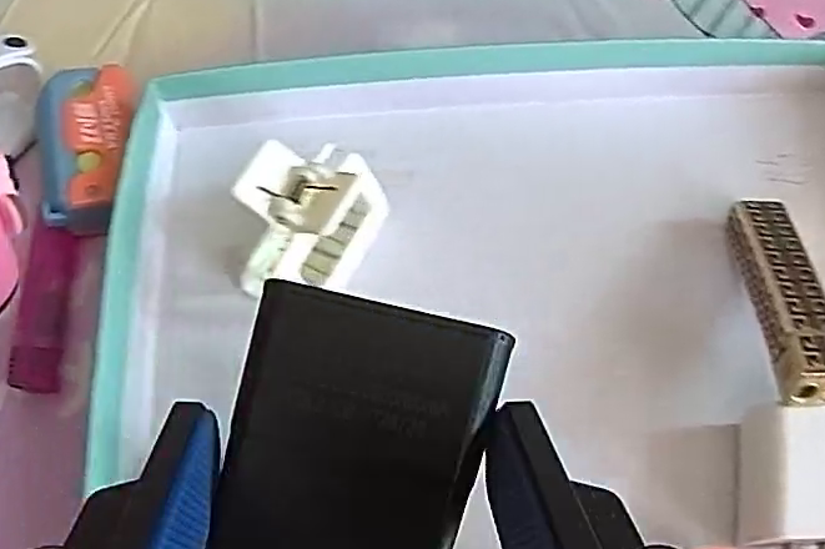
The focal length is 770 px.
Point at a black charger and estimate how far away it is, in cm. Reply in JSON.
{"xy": [353, 458], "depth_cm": 11.3}
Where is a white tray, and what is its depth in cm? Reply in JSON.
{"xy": [610, 159], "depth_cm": 27.3}
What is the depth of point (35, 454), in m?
0.244
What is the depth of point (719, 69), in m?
0.271
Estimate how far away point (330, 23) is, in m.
0.321
